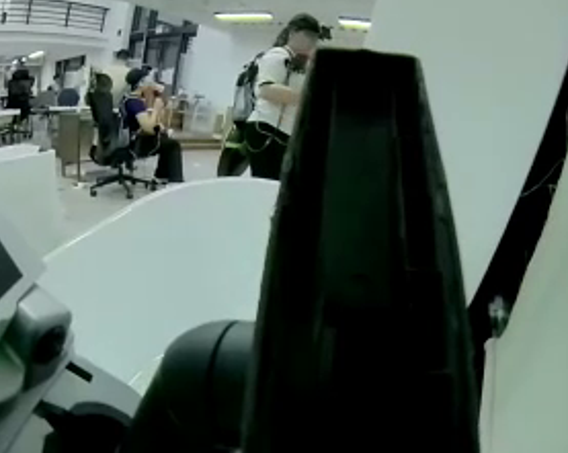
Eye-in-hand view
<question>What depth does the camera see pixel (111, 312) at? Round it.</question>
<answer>Roughly 85 cm from the viewpoint.</answer>
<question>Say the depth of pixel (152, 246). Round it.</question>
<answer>About 99 cm.</answer>
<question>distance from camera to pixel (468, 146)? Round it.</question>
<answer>Estimated at 28 cm.</answer>
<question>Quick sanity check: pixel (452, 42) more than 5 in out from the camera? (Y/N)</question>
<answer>Y</answer>
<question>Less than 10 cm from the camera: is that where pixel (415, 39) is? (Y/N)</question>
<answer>N</answer>
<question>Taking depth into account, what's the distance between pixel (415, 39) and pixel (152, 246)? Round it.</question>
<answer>Straight line: 92 cm.</answer>
